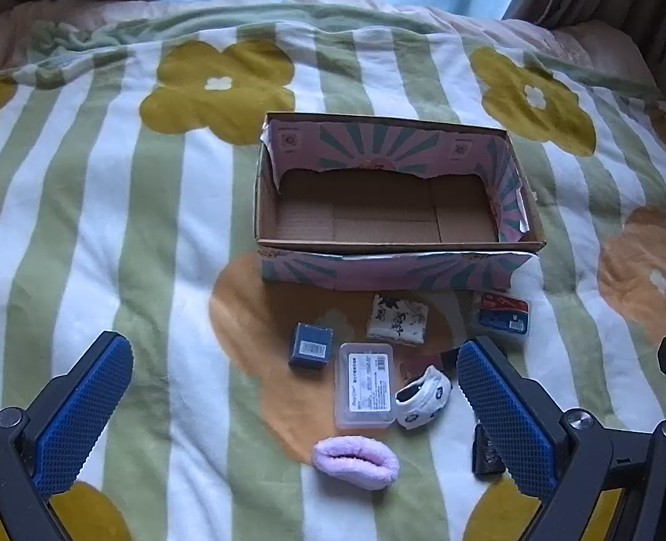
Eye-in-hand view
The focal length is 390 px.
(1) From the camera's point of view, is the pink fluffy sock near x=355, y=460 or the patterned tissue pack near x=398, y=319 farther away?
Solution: the patterned tissue pack
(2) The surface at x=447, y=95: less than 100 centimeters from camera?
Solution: yes
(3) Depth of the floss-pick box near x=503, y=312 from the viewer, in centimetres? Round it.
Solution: 44 centimeters
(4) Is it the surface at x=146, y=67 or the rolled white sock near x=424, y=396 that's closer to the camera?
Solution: the rolled white sock near x=424, y=396
